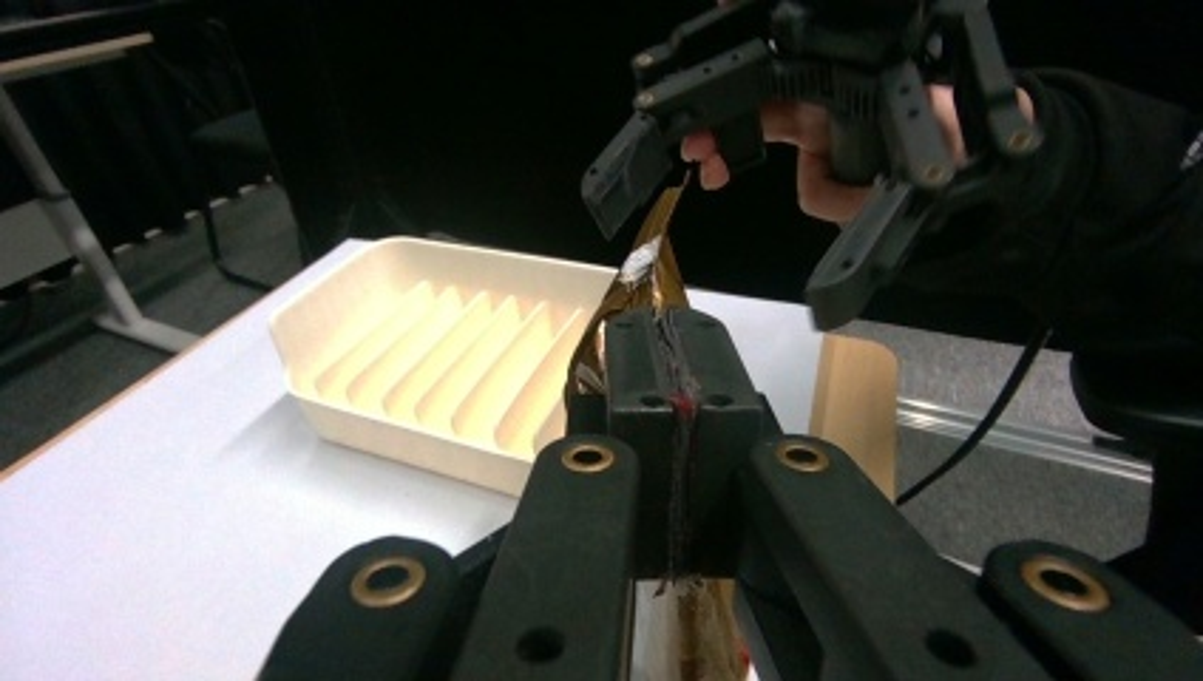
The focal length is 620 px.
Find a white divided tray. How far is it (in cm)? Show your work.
Pixel: (427, 339)
Opposite edges: (393, 459), (457, 244)
Size in pixels = sqrt((457 - 393)**2 + (459 - 244)**2) = 224 px
True size ~ 16.2 cm
Depth = focal length * true size / size in pixels = 620 * 16.2 / 224 = 44.8 cm
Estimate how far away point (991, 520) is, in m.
1.197
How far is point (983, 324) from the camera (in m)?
1.371
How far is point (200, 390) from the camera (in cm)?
48.3
